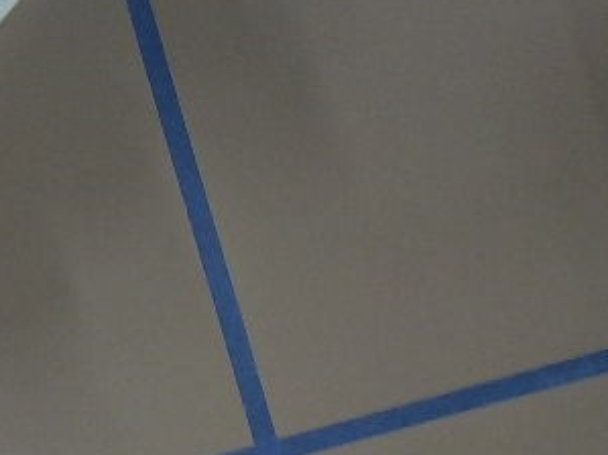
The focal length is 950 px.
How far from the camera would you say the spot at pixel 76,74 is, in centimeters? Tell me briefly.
From the viewpoint of this photo, the spot at pixel 76,74 is 40.1 centimeters away.

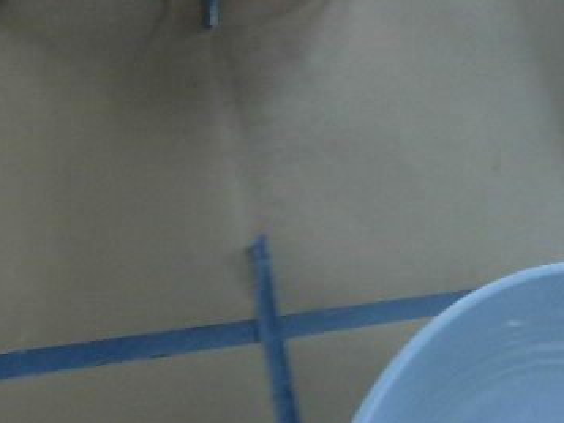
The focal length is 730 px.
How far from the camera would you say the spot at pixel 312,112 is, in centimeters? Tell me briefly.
From the viewpoint of this photo, the spot at pixel 312,112 is 35.4 centimeters away.

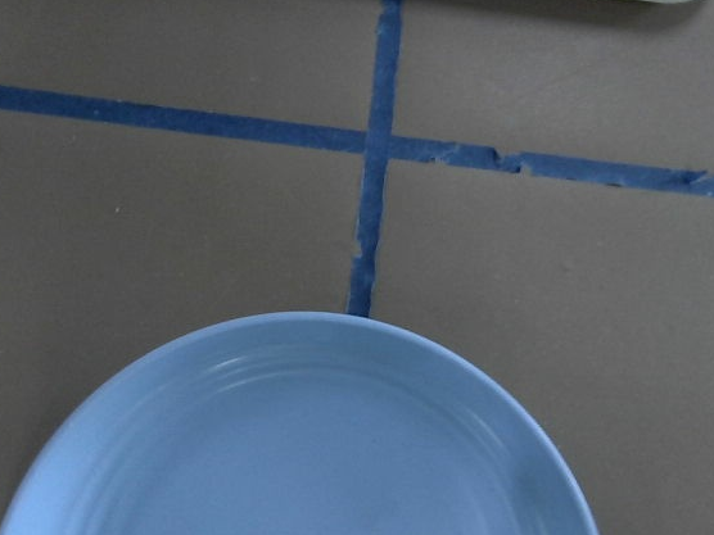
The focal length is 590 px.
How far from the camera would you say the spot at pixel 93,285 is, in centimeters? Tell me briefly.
From the viewpoint of this photo, the spot at pixel 93,285 is 23.0 centimeters away.

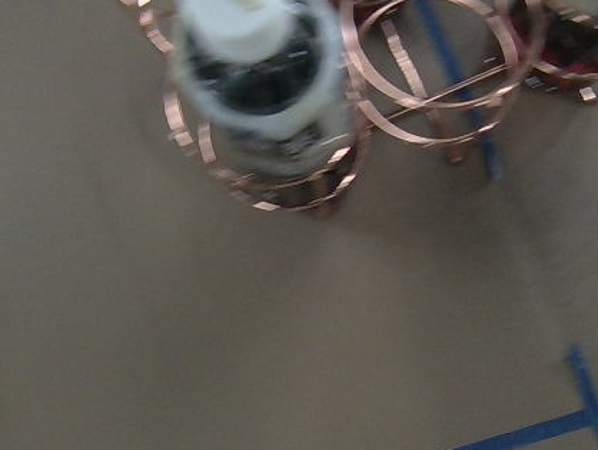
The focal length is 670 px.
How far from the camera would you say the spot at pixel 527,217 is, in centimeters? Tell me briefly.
From the viewpoint of this photo, the spot at pixel 527,217 is 38.4 centimeters away.

